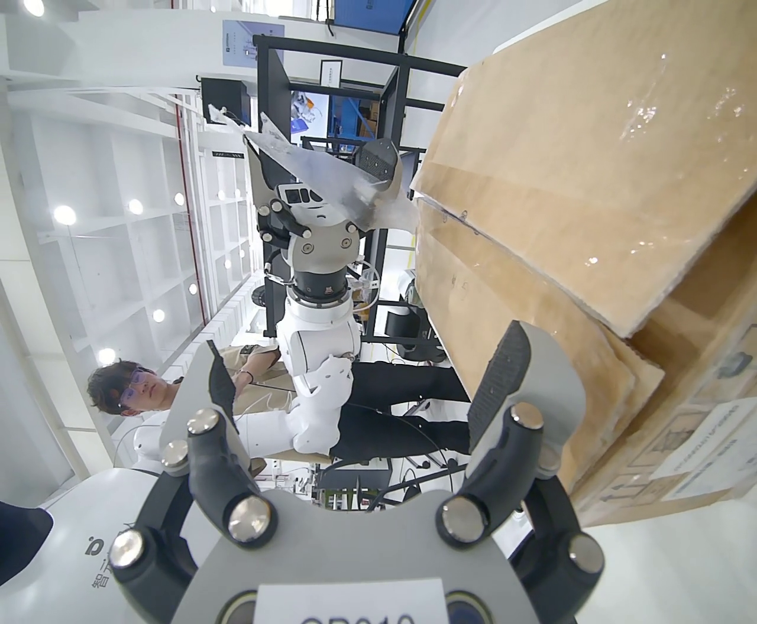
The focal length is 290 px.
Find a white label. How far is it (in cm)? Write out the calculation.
Pixel: (392, 601)
Edges: (256, 601), (445, 601)
Apparent span = 445 − 256 = 189 px
Real span ≈ 3.1 cm
Distance = focal length × real span / apparent span = 290 × 3.1 / 189 = 4.8 cm
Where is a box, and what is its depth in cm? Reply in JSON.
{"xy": [576, 226], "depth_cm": 11.0}
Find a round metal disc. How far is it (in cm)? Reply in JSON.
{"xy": [127, 549], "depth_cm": 5.8}
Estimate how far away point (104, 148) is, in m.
3.79
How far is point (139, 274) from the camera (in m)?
4.57
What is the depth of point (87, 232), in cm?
381.5
